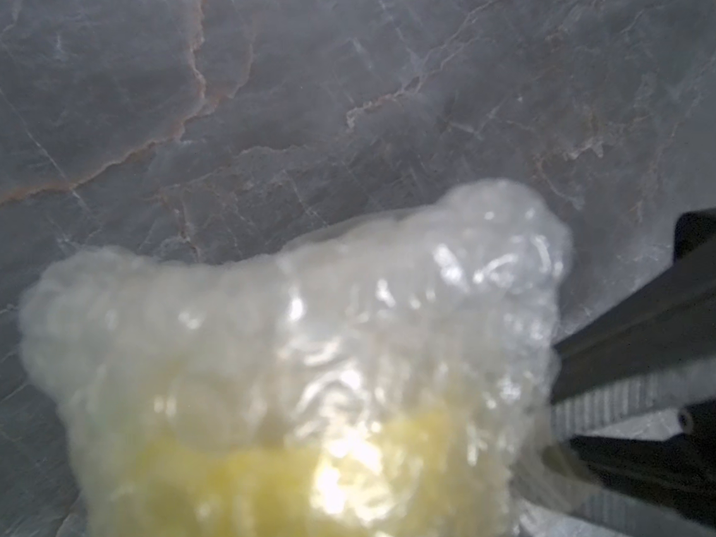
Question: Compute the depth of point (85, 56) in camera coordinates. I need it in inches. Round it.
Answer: About 5 in

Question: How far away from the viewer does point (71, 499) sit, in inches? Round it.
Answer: About 4 in

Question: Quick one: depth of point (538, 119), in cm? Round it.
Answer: About 18 cm

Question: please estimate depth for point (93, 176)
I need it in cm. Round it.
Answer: About 12 cm

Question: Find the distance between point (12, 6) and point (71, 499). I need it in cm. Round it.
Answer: About 13 cm

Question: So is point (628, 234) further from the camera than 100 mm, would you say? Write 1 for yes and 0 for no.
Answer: 1

